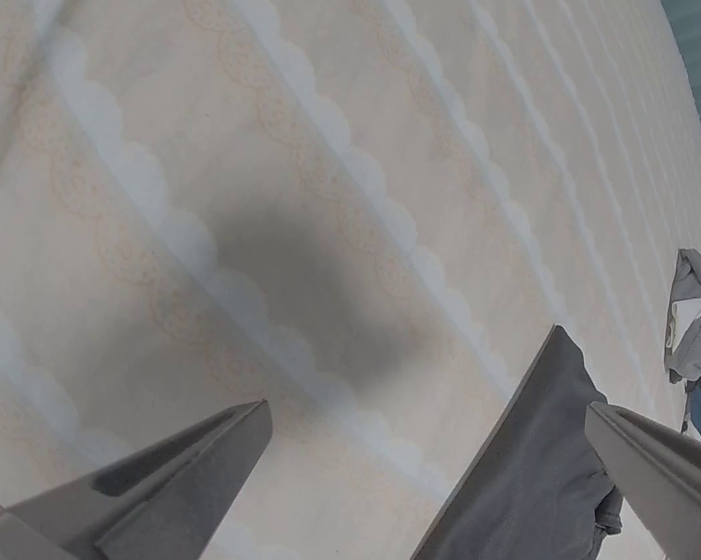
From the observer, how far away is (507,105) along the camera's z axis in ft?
0.647

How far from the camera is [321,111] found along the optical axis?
0.142m

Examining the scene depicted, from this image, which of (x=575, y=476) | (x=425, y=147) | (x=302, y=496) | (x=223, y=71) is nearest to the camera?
(x=223, y=71)

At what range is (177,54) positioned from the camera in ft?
0.369

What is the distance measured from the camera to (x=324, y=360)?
14.9cm

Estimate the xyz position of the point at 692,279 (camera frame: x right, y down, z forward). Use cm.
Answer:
(57.3, 1.4, 40.4)

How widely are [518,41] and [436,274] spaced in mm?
195

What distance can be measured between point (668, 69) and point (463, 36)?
764 millimetres

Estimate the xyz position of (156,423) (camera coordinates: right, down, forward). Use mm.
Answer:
(-73, 53, 119)

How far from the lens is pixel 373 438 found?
0.162 m

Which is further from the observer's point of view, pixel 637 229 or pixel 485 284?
pixel 637 229

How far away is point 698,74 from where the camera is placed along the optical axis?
73.0 centimetres

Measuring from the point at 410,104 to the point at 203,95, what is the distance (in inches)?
3.97

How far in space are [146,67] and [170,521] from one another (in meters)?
0.139

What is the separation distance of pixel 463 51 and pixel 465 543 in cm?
31.2

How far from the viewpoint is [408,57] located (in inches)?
6.32

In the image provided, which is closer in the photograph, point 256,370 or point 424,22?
point 256,370

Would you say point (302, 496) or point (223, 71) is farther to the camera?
point (302, 496)

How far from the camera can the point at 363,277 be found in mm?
156

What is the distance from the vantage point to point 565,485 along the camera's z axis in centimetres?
23.8

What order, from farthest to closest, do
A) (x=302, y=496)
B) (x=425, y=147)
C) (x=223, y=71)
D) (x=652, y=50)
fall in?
1. (x=652, y=50)
2. (x=425, y=147)
3. (x=302, y=496)
4. (x=223, y=71)

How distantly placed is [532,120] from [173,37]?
0.228 m

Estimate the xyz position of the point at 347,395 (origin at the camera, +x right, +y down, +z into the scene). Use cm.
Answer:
(-0.2, 5.2, 15.5)
